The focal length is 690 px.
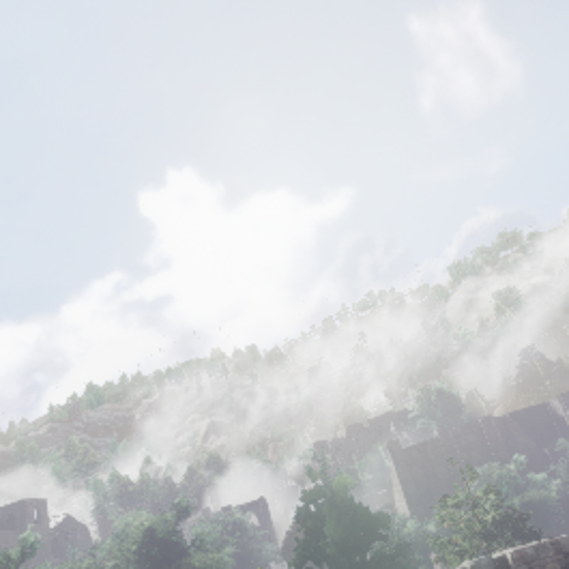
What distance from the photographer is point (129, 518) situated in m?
47.9

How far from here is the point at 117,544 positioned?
47.2 meters

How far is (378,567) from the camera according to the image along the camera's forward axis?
107 feet

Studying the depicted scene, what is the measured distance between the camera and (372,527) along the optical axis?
33.1 m

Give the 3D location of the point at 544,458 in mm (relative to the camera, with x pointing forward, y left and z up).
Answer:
(66928, -24262, -15919)

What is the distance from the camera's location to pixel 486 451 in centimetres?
6717

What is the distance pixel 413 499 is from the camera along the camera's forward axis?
65930mm

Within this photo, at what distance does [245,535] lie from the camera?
7601 cm

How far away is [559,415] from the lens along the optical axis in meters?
75.5

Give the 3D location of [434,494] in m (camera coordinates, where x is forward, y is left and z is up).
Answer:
(66.31, -13.82, -19.08)

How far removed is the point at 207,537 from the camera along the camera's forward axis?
158 ft
